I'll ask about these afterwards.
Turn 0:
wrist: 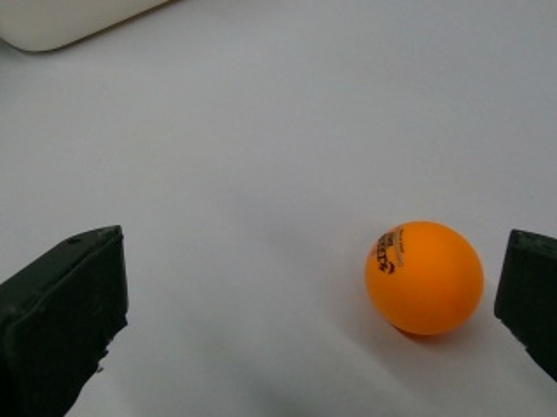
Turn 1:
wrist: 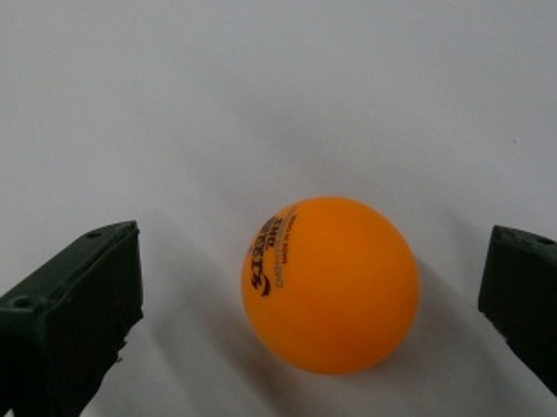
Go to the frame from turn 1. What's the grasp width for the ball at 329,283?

0.037 meters

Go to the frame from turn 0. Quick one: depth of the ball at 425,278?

0.120 meters

